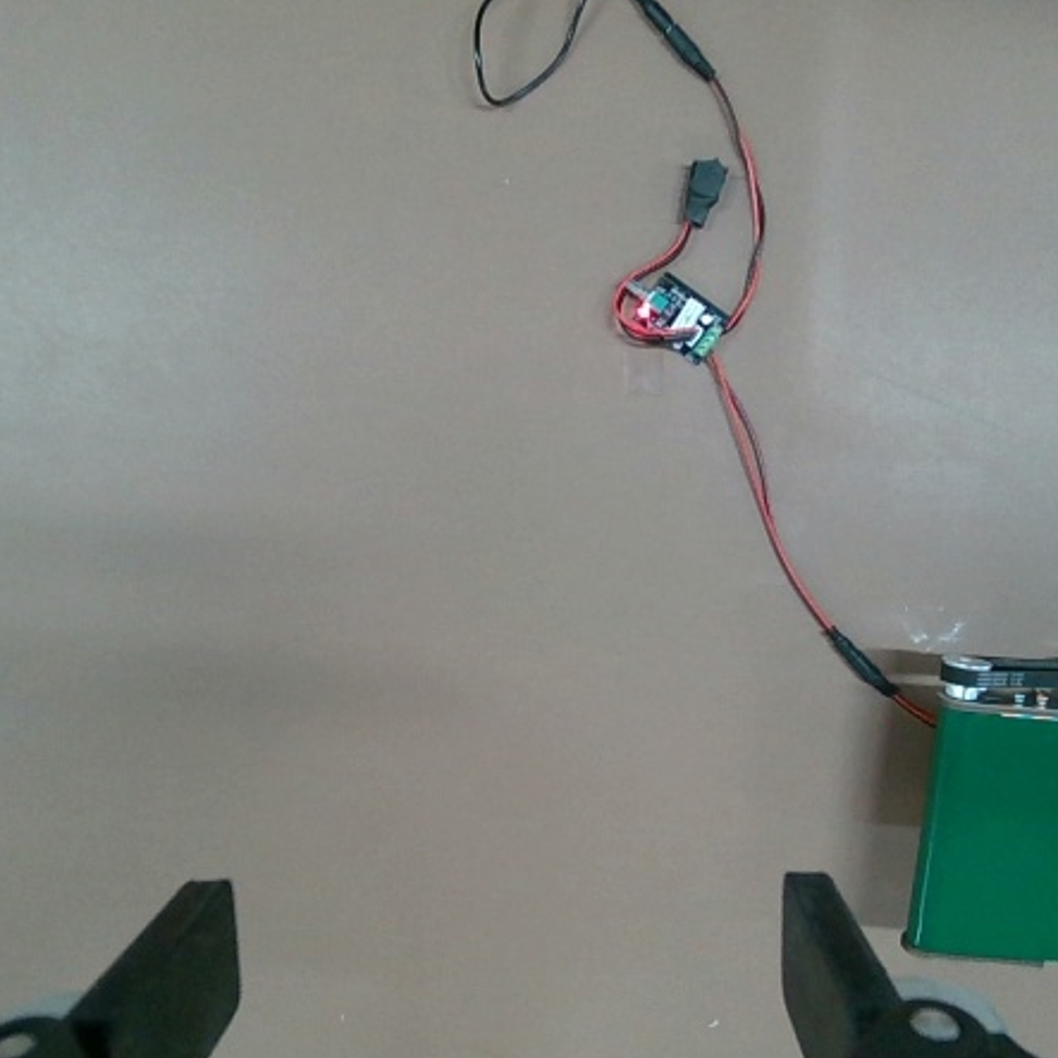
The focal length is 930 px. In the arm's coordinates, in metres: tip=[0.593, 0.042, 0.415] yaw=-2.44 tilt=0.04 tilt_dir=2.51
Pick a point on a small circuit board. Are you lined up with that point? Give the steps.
Small circuit board: pixel (669, 309)
Going straight down, the gripper lands at: (550, 558)
Offset right in the picture ≈ 0.075 m
Offset up in the picture ≈ 0.151 m
Picture right, in the arm's axes = (cos(yaw), sin(yaw)) = (cos(-2.44), sin(-2.44)) = (-0.764, -0.645)
Picture up, in the arm's axes = (-sin(yaw), cos(yaw)) = (0.645, -0.764)
Move = offset right * picture right + offset up * picture up = 0.075 * (-0.764, -0.645) + 0.151 * (0.645, -0.764) = (0.040, -0.164) m
Target = tip + move = (0.593, 0.042) + (0.040, -0.164) = (0.633, -0.122) m
Distance to move = sqrt(0.040^2 + (-0.164)^2) = 0.169 m
Lined up (within 0.02 m)? 0.169 >= 0.02, so no
